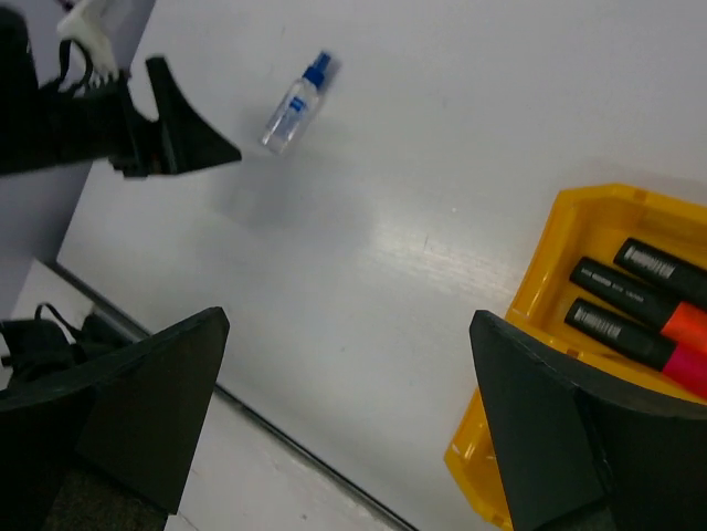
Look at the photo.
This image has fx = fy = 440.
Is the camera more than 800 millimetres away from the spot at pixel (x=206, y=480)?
No

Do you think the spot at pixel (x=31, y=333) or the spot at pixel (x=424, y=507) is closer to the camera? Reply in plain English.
Comparing the spot at pixel (x=31, y=333) and the spot at pixel (x=424, y=507), the smaller distance from the camera belongs to the spot at pixel (x=424, y=507).

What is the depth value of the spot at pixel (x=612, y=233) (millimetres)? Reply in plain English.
The z-distance from the camera to the spot at pixel (x=612, y=233) is 343 millimetres.

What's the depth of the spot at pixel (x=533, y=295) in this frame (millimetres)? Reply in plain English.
The photo places the spot at pixel (x=533, y=295) at a depth of 329 millimetres.

